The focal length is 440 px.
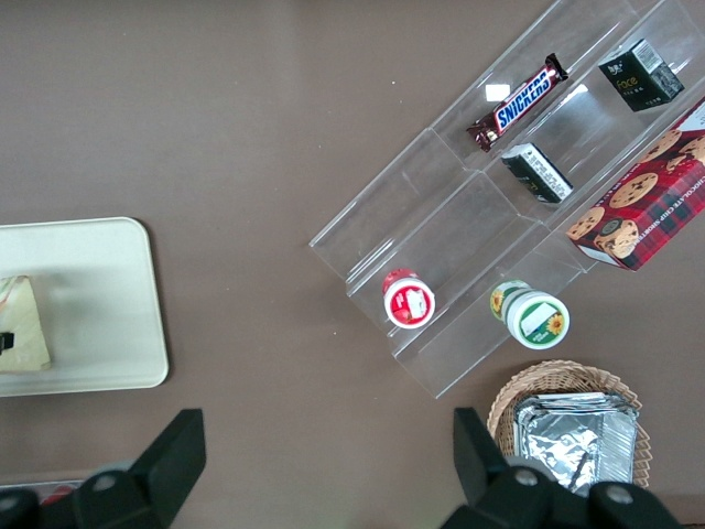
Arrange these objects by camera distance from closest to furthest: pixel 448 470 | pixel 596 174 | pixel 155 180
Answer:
pixel 596 174 < pixel 155 180 < pixel 448 470

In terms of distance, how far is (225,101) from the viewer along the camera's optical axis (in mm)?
588

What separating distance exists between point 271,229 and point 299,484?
0.399 m

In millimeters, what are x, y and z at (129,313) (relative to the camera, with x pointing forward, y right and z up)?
(642, -336, -77)

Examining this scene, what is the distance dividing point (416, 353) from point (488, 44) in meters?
0.425

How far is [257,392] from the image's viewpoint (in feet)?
2.169

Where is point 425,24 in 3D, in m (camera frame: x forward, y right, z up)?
(0.568, 0.086, 0.306)

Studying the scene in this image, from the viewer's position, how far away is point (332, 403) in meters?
0.660

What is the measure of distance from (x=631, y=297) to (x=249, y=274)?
0.544 meters

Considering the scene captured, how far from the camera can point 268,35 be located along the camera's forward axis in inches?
22.63

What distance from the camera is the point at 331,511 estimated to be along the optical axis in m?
0.689

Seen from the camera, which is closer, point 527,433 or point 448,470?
point 527,433

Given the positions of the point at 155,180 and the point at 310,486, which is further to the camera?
the point at 310,486

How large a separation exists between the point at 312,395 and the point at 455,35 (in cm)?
53.9

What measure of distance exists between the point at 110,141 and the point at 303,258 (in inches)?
12.05

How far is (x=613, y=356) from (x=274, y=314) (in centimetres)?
49.5

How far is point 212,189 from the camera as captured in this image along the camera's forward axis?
0.611m

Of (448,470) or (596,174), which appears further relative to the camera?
(448,470)

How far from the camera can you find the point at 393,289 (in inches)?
16.84

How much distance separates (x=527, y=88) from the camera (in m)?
0.491

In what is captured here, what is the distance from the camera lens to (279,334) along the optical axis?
0.645 meters

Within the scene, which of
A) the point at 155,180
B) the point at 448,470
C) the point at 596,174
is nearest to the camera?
the point at 596,174

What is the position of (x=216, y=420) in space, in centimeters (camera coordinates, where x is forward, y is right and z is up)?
(67.0, -21.8, -24.3)
